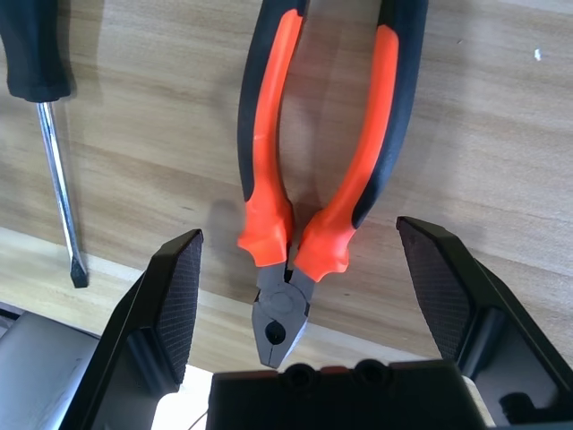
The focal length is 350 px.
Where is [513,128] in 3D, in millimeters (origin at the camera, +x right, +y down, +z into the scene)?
(79, -29, 118)

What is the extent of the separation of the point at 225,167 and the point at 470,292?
0.100m

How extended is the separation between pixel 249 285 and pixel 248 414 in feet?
0.343

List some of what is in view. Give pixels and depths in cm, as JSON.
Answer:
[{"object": "orange-handled pliers", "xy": [269, 161], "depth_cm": 12.5}]

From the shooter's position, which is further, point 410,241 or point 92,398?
point 410,241

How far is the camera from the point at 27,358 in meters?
0.256

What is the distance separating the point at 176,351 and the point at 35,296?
6.17 inches

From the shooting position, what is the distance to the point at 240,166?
4.99 inches

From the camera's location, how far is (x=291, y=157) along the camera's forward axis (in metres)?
0.138

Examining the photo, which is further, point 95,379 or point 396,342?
point 396,342

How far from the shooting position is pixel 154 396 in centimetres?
8.8

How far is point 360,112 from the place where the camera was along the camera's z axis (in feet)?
0.416

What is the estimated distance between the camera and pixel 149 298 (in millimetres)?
86

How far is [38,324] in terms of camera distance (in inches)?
10.41

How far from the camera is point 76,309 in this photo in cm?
19.6

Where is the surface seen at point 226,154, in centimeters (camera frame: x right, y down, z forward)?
(-2.2, -2.4, 14.4)

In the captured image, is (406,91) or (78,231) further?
(78,231)

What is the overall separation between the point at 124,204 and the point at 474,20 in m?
0.155
